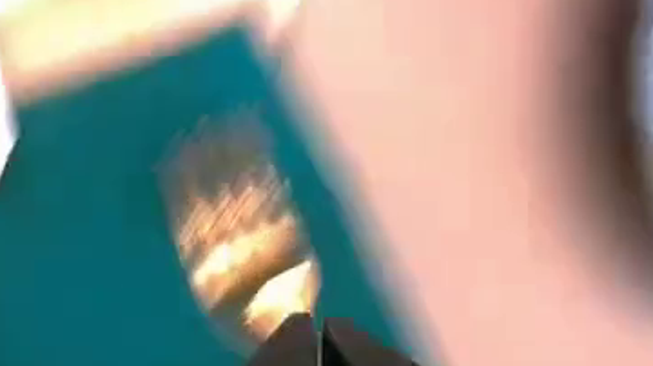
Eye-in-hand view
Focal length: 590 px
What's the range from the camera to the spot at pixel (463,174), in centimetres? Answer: About 20.6 centimetres from the camera.
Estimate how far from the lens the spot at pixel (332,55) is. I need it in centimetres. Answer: It's about 18.8 centimetres away.
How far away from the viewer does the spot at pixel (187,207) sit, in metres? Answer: Approximately 0.168 metres.
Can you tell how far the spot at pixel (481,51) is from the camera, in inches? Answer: 8.3 inches.
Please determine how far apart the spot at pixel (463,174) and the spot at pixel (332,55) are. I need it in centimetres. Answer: 6.1 centimetres
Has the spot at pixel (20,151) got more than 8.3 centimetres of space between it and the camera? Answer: yes
